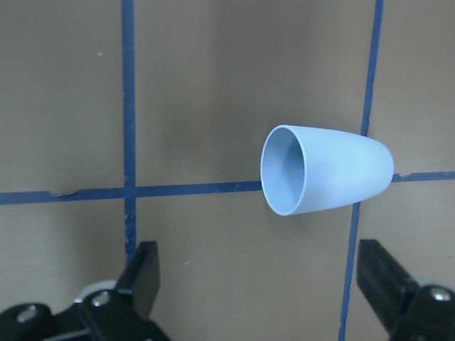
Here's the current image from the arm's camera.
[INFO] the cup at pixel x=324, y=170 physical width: 7 centimeters
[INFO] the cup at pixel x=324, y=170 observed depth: 26 centimeters
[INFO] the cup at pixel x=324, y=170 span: 12 centimeters
